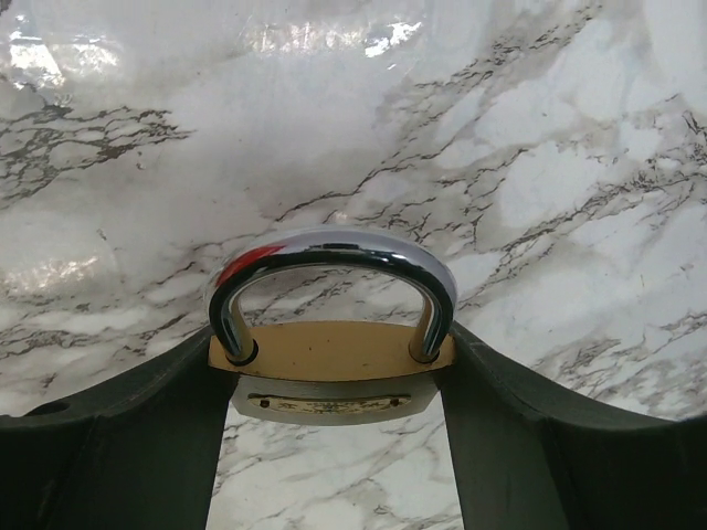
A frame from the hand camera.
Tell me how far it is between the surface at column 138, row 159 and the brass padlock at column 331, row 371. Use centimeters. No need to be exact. 10 centimeters
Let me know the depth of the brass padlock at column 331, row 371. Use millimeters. 110 millimeters
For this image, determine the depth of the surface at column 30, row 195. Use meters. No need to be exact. 0.14 meters
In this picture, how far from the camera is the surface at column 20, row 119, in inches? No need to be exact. 5 inches
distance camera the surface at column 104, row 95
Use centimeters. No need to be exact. 14 centimeters
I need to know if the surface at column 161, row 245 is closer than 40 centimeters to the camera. Yes
